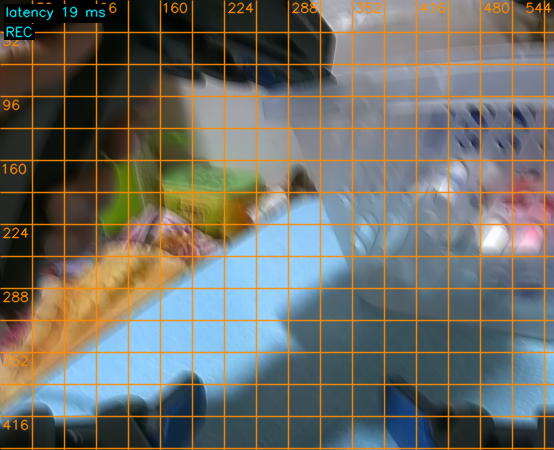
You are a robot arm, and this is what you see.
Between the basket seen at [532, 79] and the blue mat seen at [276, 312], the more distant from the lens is the blue mat.
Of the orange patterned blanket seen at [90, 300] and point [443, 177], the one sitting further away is the orange patterned blanket seen at [90, 300].
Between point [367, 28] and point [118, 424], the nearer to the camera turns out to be point [118, 424].
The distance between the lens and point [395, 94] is 15.9 centimeters.
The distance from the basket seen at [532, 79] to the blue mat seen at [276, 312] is 20.0 centimeters.
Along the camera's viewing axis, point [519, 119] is 14.3 centimeters out.
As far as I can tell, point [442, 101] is 14.8 centimeters from the camera.
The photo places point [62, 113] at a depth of 12.9 centimeters.
